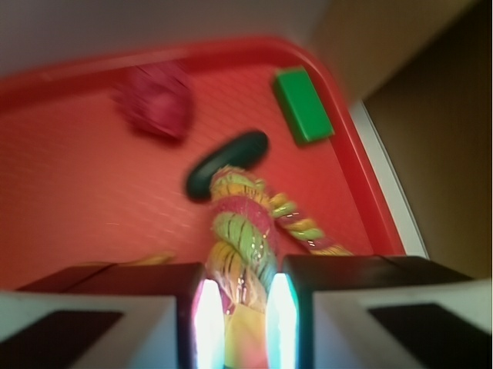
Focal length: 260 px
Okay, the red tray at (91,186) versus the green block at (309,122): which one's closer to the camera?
red tray
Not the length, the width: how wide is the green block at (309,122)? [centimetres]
3.1
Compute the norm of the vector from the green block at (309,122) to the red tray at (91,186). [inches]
6.5
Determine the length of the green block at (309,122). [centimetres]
6.4
